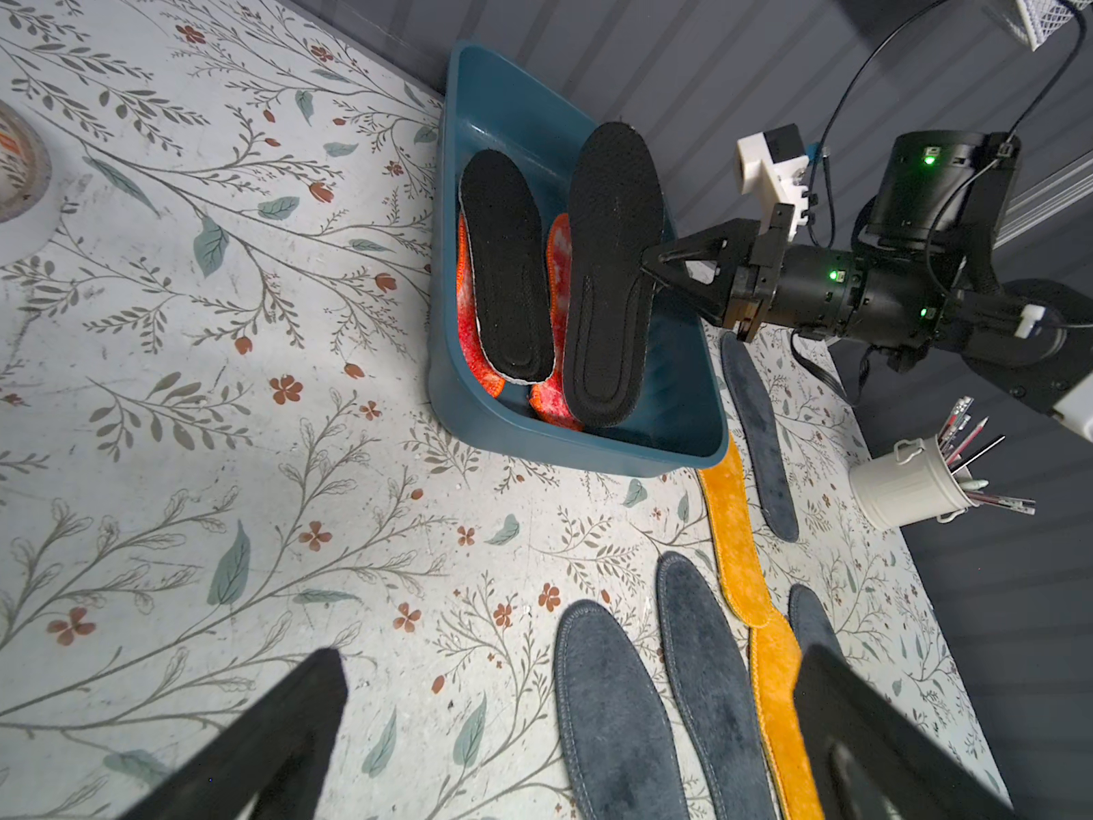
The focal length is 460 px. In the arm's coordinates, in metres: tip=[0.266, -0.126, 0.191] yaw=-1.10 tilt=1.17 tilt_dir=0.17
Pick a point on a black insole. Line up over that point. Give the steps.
Black insole: pixel (511, 285)
Going straight down, the gripper lands at: (353, 713)
Offset right in the image ≈ 0.042 m
Offset up in the image ≈ 0.268 m
Image right, in the arm's axes = (cos(yaw), sin(yaw)) = (cos(-1.10), sin(-1.10)) = (0.454, -0.891)
Image up, in the arm's axes = (-sin(yaw), cos(yaw)) = (0.891, 0.454)
Move = offset right × image right + offset up × image up = 0.042 × (0.454, -0.891) + 0.268 × (0.891, 0.454) = (0.258, 0.084) m
New position = tip + move = (0.266, -0.126) + (0.258, 0.084) = (0.524, -0.042) m
Length of the move = √(0.258² + 0.084²) = 0.271 m
Lined up already (within 0.02 m)? 0.271 ≥ 0.02, so no
